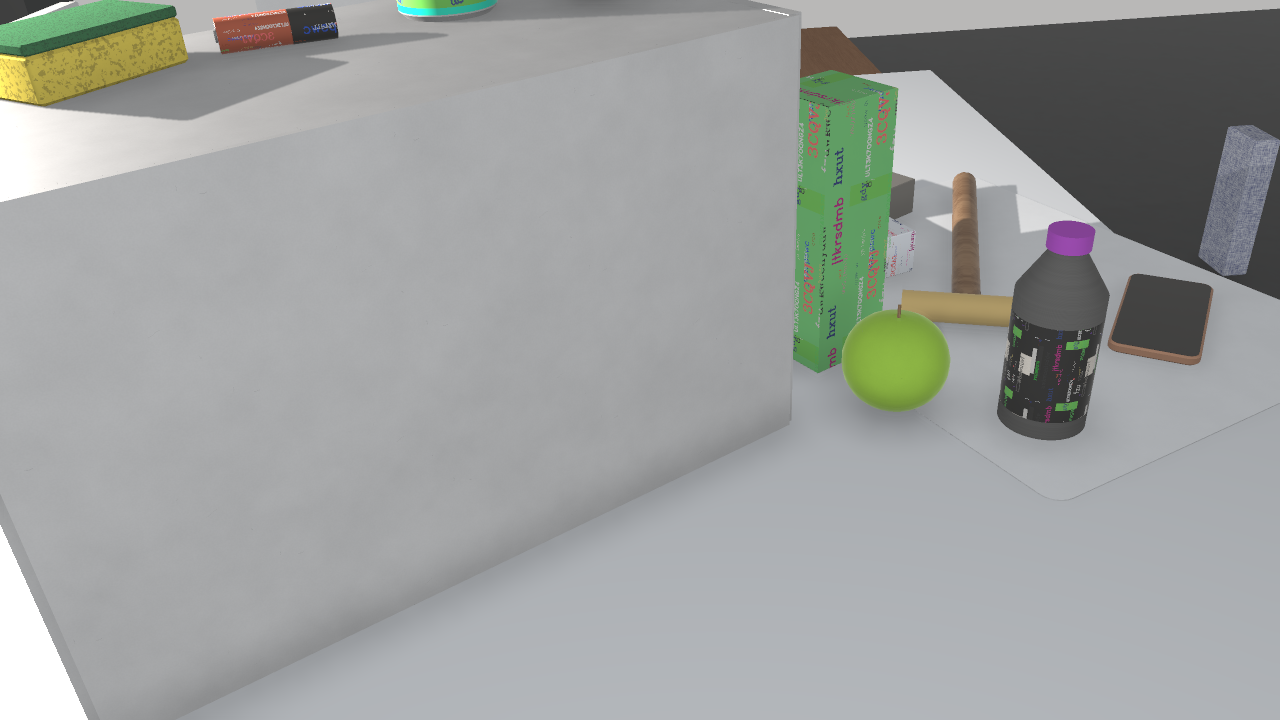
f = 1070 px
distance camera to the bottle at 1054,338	73 cm
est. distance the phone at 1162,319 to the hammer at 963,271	17 cm
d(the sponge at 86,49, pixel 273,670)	36 cm
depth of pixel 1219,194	290 cm
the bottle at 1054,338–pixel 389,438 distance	45 cm
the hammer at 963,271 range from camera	96 cm
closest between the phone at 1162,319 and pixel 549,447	pixel 549,447
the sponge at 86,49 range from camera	58 cm
